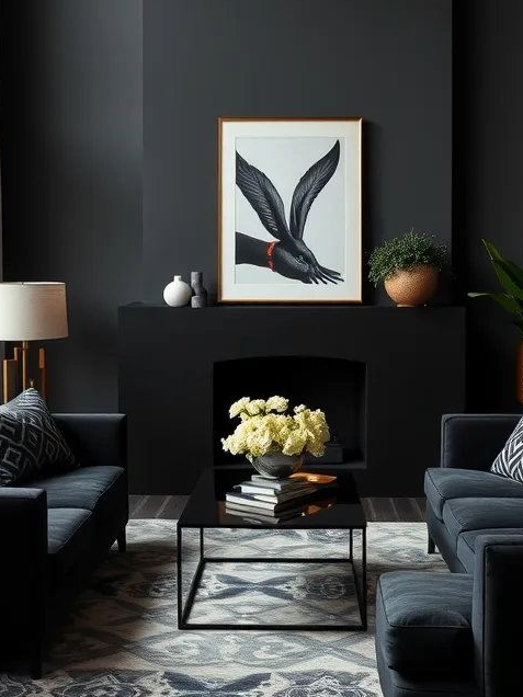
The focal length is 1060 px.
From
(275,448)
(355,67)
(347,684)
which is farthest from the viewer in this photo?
(355,67)

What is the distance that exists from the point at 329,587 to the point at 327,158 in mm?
2902

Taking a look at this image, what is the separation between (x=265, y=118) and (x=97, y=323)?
5.67 feet

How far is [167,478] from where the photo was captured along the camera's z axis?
6.22 meters

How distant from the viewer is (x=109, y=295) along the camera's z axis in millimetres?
6871

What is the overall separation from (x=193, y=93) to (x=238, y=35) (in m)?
0.44

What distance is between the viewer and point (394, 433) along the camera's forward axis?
617cm

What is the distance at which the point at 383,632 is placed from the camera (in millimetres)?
2756

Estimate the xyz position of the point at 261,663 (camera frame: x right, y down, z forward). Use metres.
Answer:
(0.00, 1.06, 3.58)

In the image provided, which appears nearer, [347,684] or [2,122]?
[347,684]

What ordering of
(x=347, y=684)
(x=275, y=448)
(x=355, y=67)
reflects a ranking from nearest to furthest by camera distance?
(x=347, y=684), (x=275, y=448), (x=355, y=67)

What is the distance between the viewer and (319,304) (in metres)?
6.36

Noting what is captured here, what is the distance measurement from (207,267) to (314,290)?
0.67m

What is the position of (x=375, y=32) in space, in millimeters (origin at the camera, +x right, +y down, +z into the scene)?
(685, -1902, 6325)

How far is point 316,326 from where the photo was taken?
20.1 ft

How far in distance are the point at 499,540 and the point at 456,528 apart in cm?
143

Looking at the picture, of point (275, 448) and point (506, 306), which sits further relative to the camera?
point (506, 306)

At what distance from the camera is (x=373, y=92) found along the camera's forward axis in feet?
20.8

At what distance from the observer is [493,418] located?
494 centimetres

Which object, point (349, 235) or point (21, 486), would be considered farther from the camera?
point (349, 235)

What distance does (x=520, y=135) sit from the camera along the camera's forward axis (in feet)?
21.7

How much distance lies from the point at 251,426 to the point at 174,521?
158 cm

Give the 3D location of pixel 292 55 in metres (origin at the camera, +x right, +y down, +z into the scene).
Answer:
(0.19, -1.77, 6.35)
